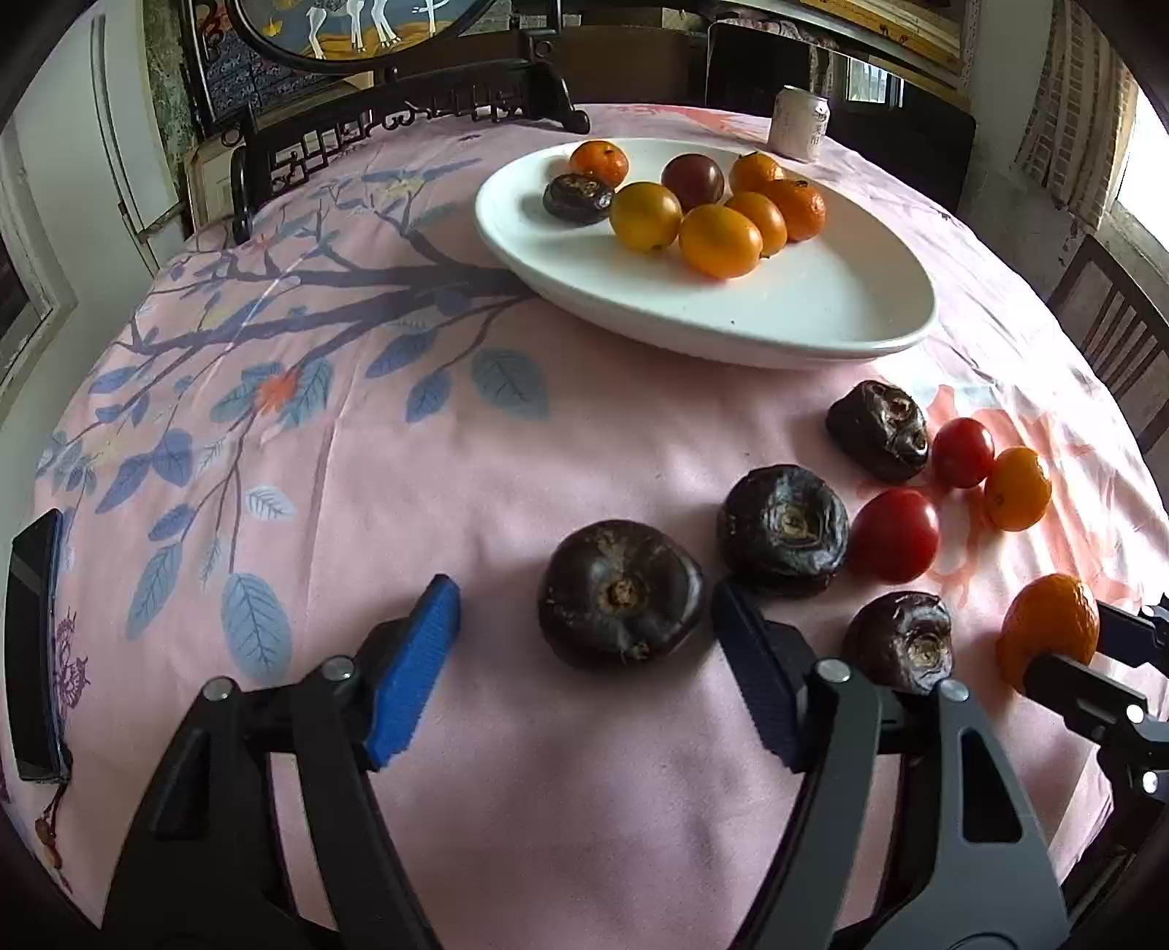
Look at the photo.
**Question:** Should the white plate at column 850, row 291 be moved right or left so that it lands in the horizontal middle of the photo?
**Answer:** Left.

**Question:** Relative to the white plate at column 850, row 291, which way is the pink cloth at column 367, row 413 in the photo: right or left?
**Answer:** Left.

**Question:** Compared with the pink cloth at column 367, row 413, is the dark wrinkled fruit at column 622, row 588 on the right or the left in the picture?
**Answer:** Right.

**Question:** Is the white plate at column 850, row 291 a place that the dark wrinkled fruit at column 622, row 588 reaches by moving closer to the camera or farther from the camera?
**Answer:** Farther.

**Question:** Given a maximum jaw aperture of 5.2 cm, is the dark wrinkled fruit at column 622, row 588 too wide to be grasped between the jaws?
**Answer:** No.

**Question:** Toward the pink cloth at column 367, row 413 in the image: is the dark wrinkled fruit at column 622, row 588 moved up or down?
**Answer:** Up.

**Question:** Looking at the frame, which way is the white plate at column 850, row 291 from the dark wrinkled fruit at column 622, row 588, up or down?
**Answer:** Up.

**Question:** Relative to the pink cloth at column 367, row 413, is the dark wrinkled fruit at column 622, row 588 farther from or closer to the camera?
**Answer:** Closer.

